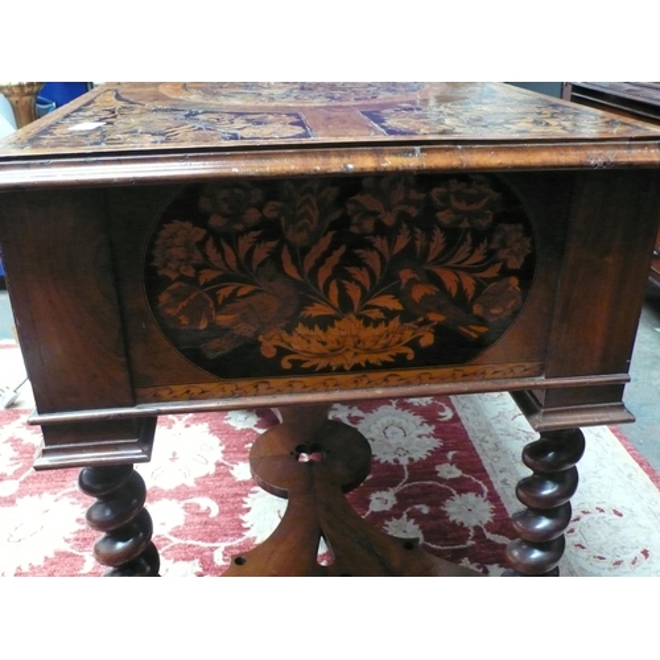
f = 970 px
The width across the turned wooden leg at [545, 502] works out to 6.4 centimeters.
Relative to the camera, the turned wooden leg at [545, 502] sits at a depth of 111.5 centimeters.
